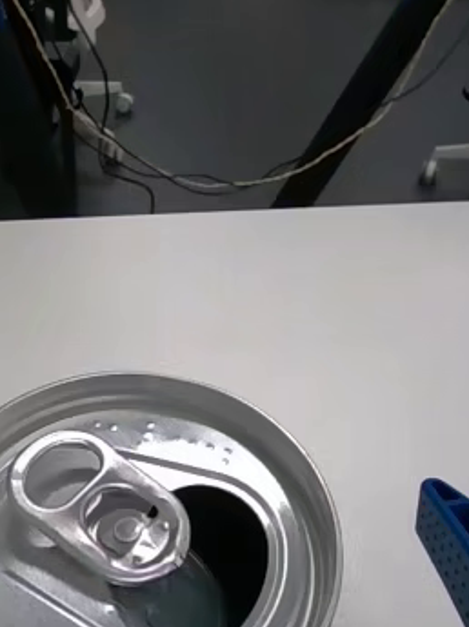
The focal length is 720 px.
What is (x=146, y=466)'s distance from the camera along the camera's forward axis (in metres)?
0.098

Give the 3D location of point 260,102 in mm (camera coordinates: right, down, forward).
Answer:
(91, -752, 2556)

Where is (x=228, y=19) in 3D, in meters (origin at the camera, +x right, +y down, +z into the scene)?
(-0.032, -1.371, 3.309)

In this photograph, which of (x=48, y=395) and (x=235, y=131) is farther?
(x=235, y=131)

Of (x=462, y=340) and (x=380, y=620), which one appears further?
(x=462, y=340)

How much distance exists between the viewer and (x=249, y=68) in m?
2.831

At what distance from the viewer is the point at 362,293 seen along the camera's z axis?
0.993ft

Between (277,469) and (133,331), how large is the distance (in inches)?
6.93

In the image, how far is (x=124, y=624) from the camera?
79 mm

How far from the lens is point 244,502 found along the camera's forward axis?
96 mm

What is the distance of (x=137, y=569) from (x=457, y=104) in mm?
2838

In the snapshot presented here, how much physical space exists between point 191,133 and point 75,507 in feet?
7.584

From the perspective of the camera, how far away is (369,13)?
3489 millimetres

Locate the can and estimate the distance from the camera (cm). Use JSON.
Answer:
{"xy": [129, 613], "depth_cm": 8.1}

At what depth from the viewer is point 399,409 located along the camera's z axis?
25.1 centimetres

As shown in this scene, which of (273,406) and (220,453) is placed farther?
(273,406)

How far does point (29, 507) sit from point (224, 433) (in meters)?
0.030

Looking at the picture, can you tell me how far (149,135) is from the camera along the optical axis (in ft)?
7.527
